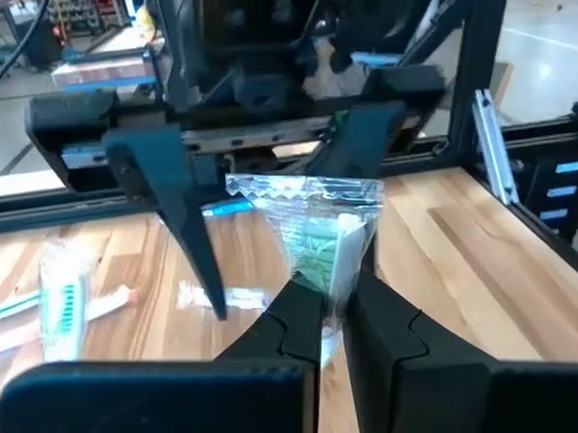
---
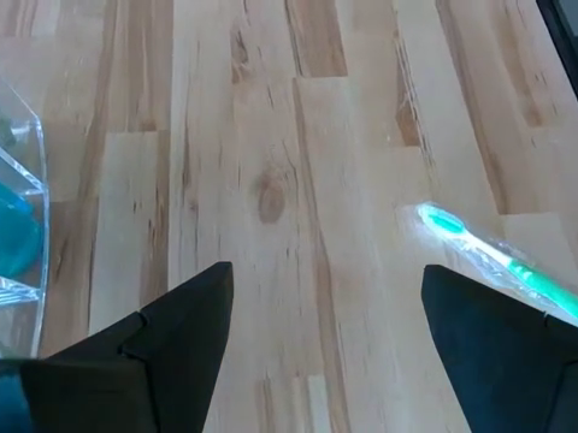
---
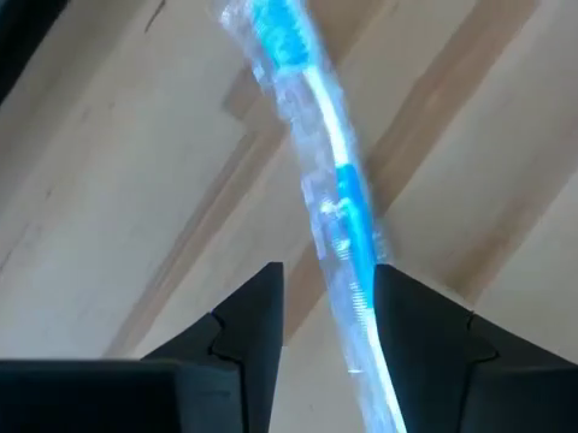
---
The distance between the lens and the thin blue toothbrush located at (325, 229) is 13.5 cm.
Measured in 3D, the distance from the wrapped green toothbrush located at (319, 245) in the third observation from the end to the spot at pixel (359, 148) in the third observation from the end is 9.1 cm.
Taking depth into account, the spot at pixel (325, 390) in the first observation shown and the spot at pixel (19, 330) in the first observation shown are 30.3 cm apart.
